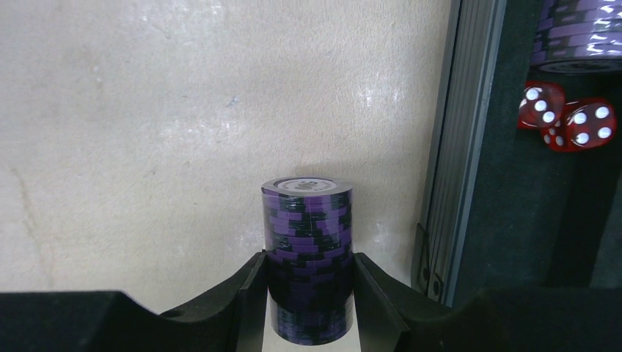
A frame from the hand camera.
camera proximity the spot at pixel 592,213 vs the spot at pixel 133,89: The spot at pixel 592,213.
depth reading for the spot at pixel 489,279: 151 mm.
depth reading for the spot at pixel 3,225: 185 mm.
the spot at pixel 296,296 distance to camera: 128 mm.
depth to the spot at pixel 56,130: 171 mm.
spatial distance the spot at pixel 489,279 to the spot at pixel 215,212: 146 mm.
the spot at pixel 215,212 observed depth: 180 mm.
